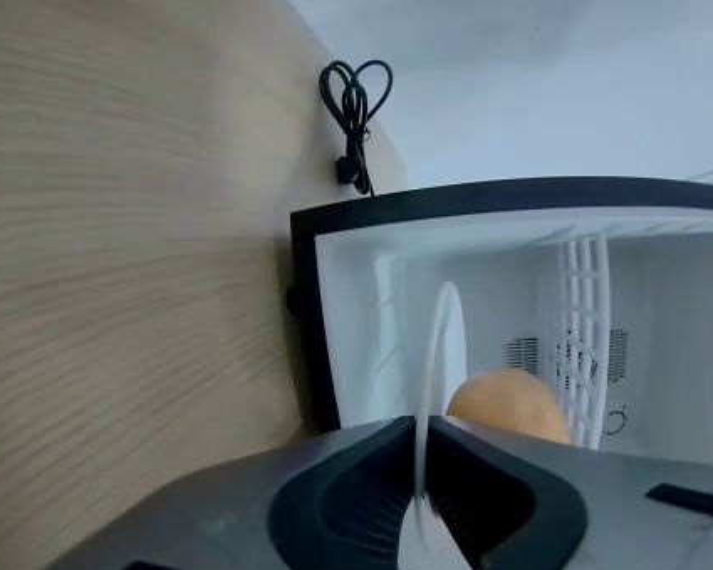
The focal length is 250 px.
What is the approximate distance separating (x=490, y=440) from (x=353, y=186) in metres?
0.352

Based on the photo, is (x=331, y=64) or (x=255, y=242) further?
(x=331, y=64)

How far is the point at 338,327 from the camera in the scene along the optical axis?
0.614 ft

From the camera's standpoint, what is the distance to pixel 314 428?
22.1 centimetres

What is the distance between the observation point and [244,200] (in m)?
0.178

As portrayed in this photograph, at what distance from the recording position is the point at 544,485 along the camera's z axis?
0.040m

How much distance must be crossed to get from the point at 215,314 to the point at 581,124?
2.636ft

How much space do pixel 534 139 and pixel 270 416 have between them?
821mm

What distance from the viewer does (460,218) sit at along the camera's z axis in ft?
0.474

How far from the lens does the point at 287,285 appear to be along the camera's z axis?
0.218 metres

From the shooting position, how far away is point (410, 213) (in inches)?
6.14

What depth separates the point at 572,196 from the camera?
0.114 m

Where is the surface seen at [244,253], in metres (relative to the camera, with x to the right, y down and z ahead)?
(-0.079, -0.022, 0.177)

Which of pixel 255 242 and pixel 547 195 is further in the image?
pixel 255 242

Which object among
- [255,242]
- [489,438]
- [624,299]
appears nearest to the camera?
[489,438]

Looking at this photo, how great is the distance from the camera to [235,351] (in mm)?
161

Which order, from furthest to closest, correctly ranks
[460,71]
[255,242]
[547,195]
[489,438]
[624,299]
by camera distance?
[460,71], [624,299], [255,242], [547,195], [489,438]

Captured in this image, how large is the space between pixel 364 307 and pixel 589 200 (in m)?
0.195

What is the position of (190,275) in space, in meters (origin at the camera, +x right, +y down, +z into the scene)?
(-0.095, -0.006, 0.137)

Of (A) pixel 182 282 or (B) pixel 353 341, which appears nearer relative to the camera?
(A) pixel 182 282

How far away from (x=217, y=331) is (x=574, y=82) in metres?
0.640

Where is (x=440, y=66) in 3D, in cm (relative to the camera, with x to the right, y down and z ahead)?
(11.8, -36.0, 32.4)

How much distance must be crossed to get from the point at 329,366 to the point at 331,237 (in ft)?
0.305
